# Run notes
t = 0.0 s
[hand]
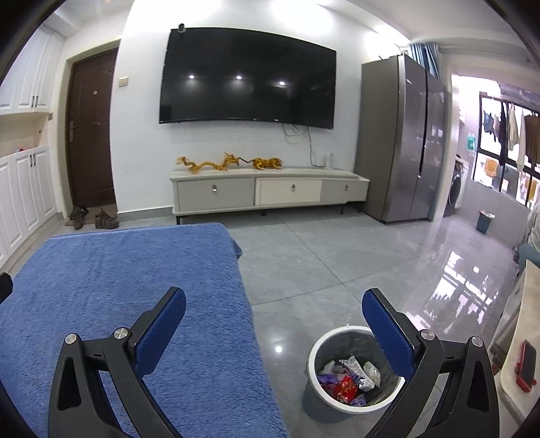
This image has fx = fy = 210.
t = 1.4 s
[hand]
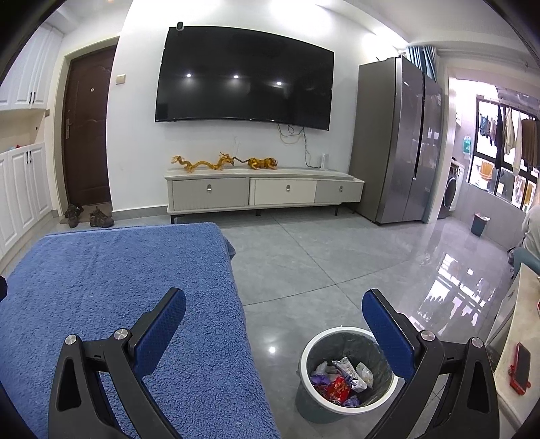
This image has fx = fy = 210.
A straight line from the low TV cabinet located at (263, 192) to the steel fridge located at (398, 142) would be 131 cm long.
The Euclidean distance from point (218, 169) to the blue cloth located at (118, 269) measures 137 cm.
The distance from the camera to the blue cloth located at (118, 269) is 31 cm.
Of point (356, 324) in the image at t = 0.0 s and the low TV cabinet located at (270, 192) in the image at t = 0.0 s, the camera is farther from the low TV cabinet located at (270, 192) in the image at t = 0.0 s.
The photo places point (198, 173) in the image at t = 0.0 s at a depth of 141 cm.
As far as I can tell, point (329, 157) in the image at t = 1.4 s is 202 cm from the camera.
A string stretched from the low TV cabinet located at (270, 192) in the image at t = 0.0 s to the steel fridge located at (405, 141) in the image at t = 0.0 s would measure 133 cm.
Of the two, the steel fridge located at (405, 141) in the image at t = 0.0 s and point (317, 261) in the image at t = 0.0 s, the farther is the steel fridge located at (405, 141) in the image at t = 0.0 s.
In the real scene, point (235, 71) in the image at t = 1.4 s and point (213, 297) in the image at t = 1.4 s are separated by 171 cm, point to point.
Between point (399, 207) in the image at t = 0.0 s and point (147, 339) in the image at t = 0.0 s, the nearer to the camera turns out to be point (147, 339) in the image at t = 0.0 s.
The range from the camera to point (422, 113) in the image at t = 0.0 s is 141 cm.
